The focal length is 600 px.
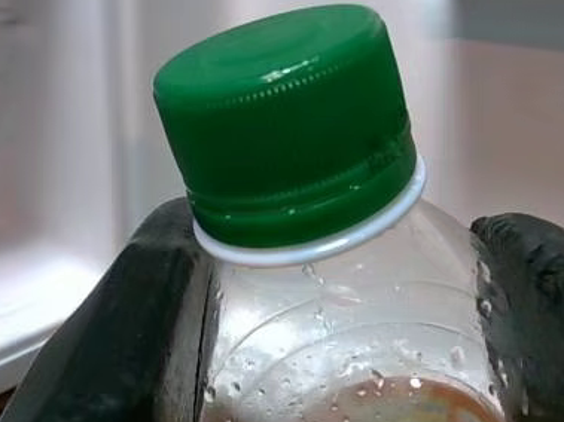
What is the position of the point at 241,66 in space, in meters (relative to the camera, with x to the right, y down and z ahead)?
(-0.004, -0.016, 0.065)

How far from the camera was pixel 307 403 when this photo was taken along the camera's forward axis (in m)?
0.088

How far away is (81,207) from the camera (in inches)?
19.27

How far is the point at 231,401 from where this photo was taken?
0.291 ft

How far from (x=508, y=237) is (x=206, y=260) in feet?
0.133

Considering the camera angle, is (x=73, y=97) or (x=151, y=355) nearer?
(x=151, y=355)

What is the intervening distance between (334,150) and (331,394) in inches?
1.57

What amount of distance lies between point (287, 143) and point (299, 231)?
0.011m

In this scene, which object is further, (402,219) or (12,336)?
(12,336)

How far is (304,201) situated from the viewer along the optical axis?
0.220 ft

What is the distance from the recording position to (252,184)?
6.7 cm

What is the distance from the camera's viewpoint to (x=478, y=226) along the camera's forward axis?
0.298 ft

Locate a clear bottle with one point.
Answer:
(345, 418)

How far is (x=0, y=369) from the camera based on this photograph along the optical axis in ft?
1.322

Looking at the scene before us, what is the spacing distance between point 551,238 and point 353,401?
3.6 cm

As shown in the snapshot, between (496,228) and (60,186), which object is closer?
(496,228)

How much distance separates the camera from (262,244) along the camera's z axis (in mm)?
72

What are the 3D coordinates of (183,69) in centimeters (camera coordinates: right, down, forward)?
(-1.1, -1.7, 6.9)
